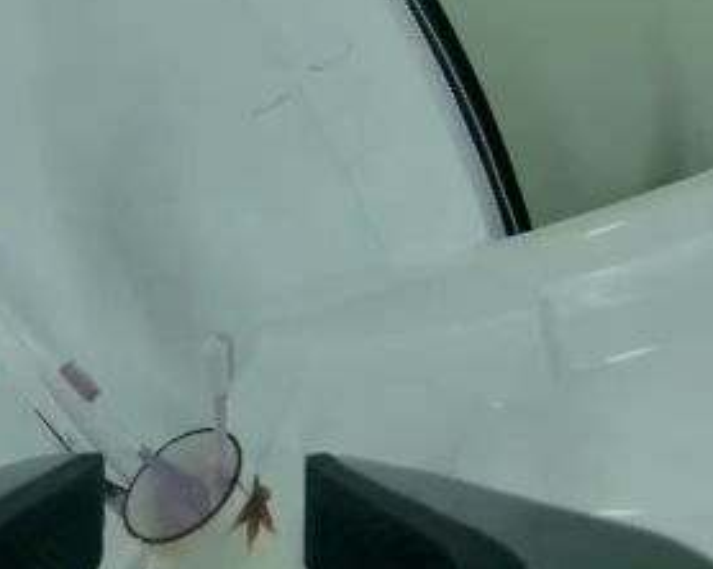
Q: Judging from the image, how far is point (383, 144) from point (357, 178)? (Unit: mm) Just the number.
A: 38
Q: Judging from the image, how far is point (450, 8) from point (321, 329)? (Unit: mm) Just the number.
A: 362
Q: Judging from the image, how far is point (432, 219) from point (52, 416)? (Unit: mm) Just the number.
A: 1375
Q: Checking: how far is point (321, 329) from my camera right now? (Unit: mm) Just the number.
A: 412
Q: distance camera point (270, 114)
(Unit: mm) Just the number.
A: 336
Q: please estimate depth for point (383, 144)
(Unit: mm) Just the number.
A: 332
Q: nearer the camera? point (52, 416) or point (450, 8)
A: point (450, 8)
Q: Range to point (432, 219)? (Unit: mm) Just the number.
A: 358
